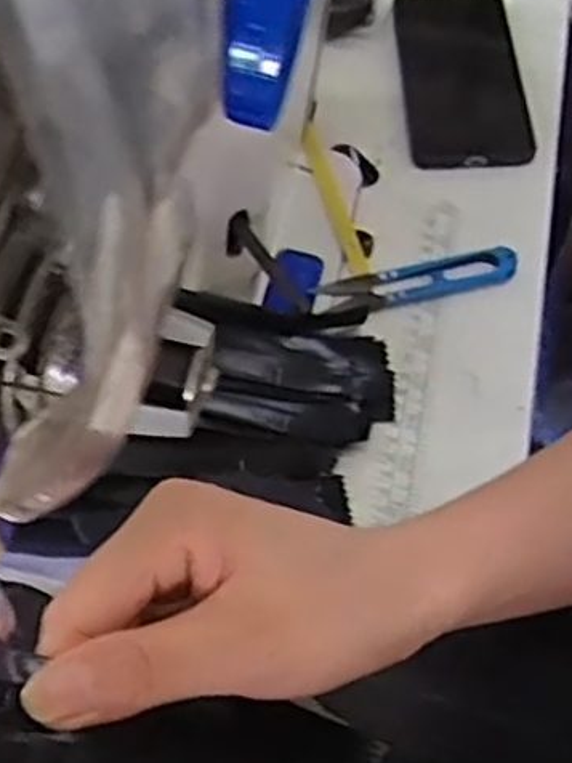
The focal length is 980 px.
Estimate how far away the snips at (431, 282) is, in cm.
54.6
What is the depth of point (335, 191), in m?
0.583
